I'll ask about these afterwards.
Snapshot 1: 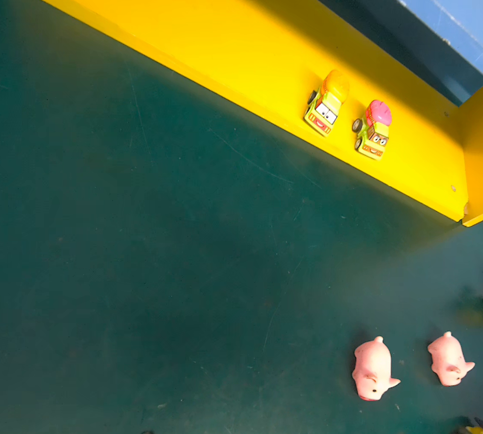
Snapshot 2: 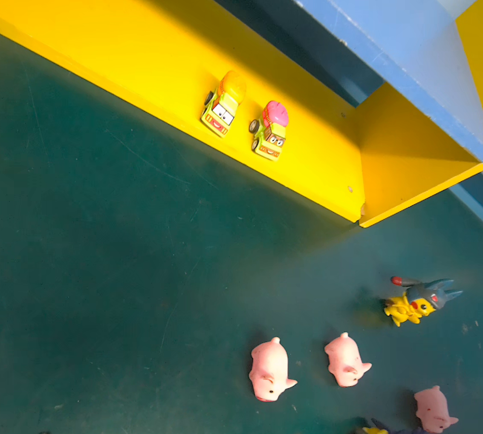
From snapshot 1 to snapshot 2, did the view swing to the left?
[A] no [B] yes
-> A
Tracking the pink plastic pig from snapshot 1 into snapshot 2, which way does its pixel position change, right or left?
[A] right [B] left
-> B
